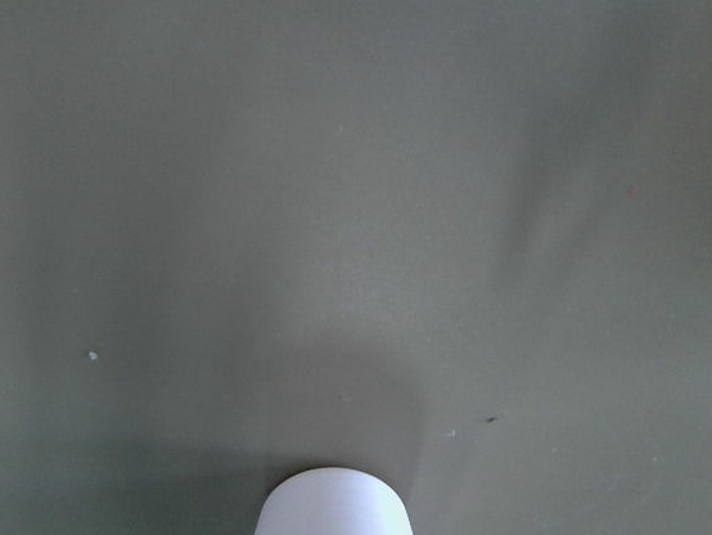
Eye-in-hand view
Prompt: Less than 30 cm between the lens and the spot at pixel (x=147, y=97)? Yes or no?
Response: yes

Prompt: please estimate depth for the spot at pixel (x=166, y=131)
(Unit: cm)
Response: 16.9

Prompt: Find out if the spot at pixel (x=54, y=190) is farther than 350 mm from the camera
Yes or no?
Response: no

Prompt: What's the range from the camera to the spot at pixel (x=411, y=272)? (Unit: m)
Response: 0.191

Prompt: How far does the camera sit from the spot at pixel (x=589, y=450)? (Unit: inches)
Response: 9.0

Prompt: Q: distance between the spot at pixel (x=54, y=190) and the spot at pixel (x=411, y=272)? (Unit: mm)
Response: 113

